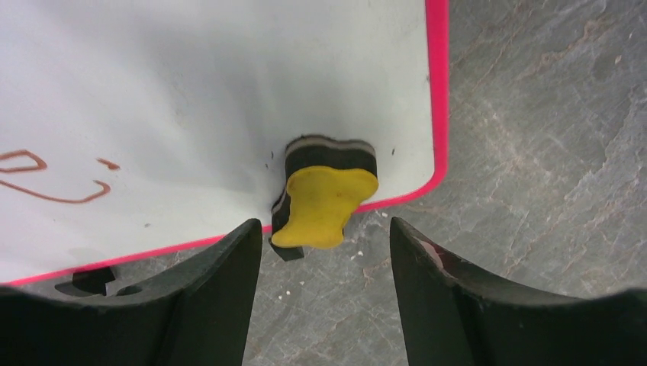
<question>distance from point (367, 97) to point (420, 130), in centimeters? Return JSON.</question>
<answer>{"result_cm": 2.9}</answer>
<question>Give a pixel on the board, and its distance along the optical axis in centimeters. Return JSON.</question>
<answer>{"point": [191, 100], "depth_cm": 11.1}</answer>
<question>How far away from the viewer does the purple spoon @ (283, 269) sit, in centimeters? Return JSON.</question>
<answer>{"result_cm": null}</answer>
